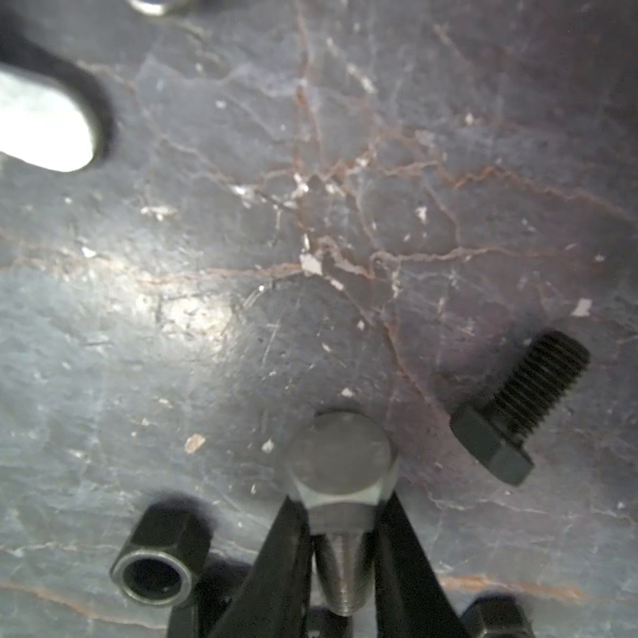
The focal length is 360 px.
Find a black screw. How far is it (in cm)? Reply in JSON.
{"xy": [518, 410], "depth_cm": 7.9}
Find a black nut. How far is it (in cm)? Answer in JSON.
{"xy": [156, 556], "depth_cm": 8.9}
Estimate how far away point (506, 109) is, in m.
0.07
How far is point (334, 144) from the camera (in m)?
0.07
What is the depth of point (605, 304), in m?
0.08
